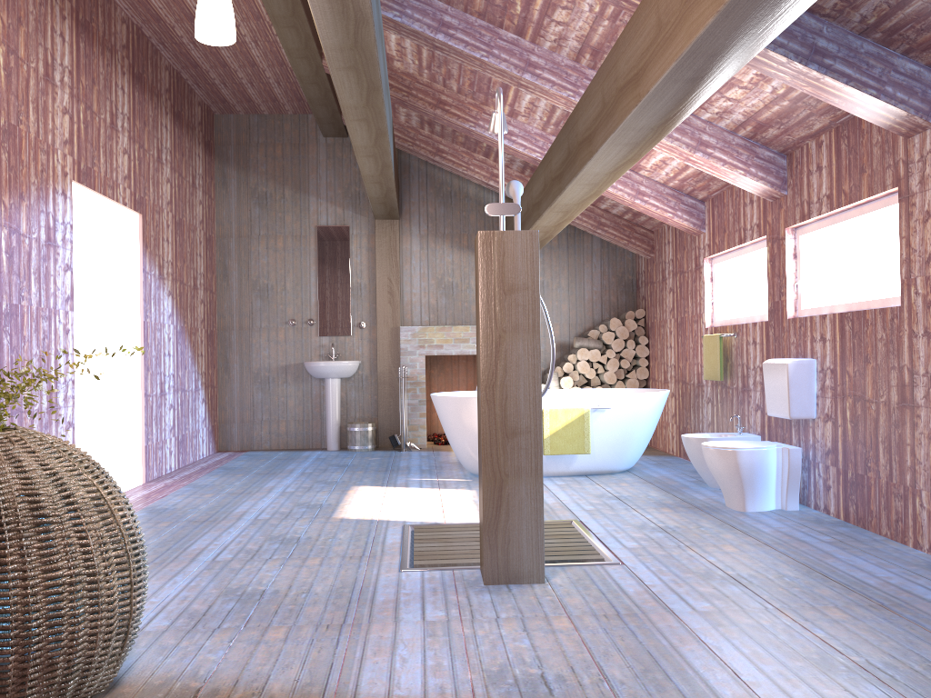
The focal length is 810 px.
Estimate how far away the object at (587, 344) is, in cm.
852.9
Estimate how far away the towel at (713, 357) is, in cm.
631.6
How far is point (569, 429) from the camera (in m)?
6.107
